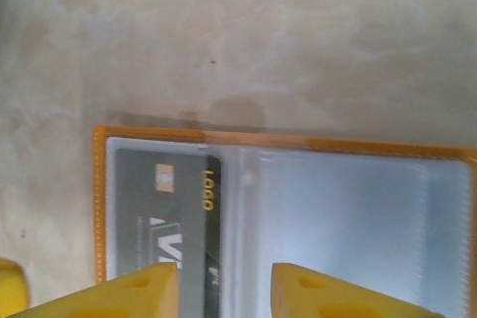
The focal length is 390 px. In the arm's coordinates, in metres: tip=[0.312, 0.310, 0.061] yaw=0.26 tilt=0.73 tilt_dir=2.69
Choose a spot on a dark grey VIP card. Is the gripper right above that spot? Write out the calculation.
Dark grey VIP card: at (167, 191)
Going straight down, the gripper lands at: (296, 241)
Gap right in the image ~ -0.056 m
Gap up in the image ~ 0.013 m
Image right, in the arm's axes = (cos(yaw), sin(yaw)) = (cos(0.26), sin(0.26)) = (0.966, 0.257)
Image up, in the arm's axes = (-sin(yaw), cos(yaw)) = (-0.257, 0.966)
Move = gap right * image right + gap up * image up = -0.056 * (0.966, 0.257) + 0.013 * (-0.257, 0.966) = (-0.057, -0.002) m
Target = tip + move = (0.312, 0.310) + (-0.057, -0.002) = (0.255, 0.308) m
Length of the move = sqrt((-0.057)**2 + (-0.002)**2) = 0.057 m
Lined up (within 0.02 m)? 0.057 >= 0.02, so no
